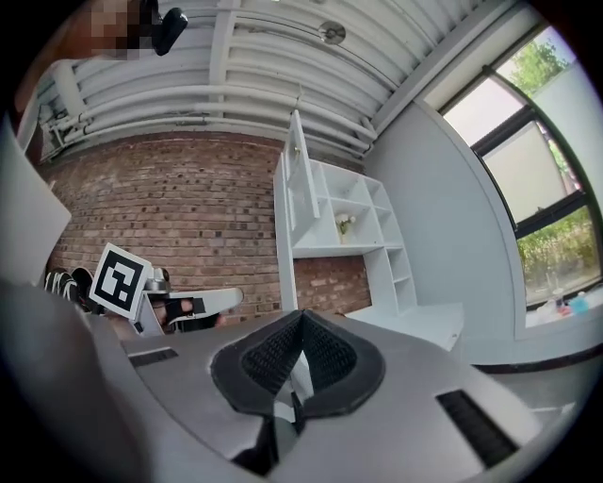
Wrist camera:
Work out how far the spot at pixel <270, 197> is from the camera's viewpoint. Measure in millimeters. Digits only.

1070

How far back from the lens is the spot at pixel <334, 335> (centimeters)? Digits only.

7.3

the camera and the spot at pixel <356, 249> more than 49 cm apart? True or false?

true

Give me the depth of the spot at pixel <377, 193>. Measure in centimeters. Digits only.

127.9

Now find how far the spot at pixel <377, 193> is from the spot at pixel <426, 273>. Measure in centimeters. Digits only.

90.2

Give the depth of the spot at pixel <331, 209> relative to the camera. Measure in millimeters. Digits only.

845

